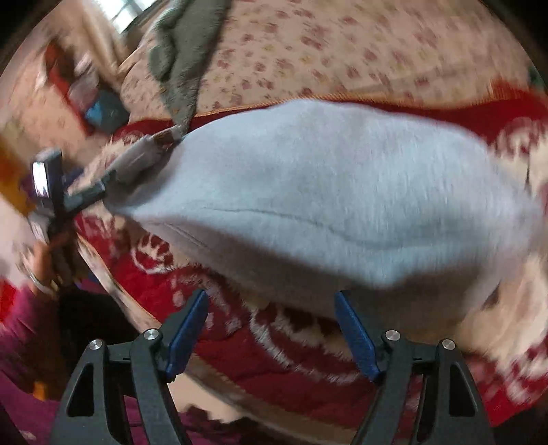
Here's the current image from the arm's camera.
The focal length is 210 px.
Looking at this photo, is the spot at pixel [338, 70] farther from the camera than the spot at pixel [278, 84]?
no
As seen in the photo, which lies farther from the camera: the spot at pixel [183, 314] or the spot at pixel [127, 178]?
It's the spot at pixel [127, 178].
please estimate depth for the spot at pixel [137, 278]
Roughly 27.6 cm.
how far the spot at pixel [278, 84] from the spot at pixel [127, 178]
About 38.3 cm.
